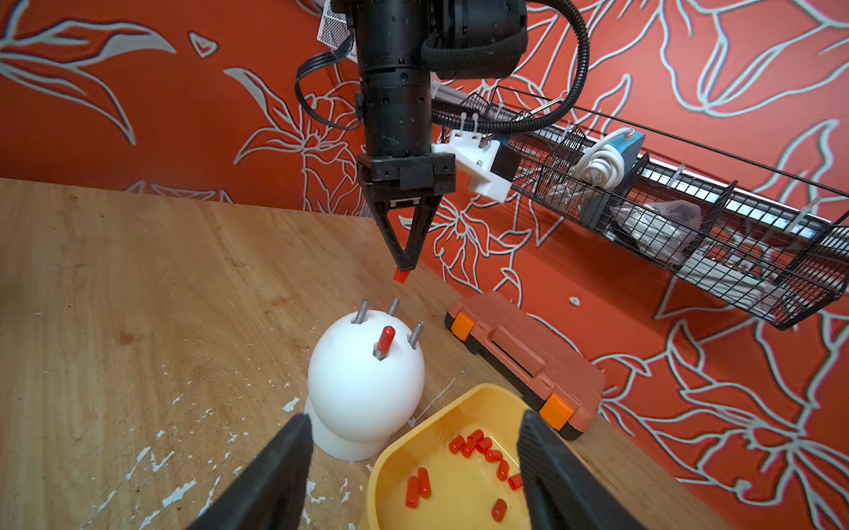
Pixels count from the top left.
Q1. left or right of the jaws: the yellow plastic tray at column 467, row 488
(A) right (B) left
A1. A

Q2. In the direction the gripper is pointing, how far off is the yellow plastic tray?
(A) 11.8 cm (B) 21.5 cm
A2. A

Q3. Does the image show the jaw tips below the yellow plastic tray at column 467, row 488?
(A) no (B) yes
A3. A

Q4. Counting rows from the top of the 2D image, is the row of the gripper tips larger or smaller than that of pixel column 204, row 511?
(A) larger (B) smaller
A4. B

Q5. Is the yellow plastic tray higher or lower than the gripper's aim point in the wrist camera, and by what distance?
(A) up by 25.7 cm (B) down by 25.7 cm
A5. B

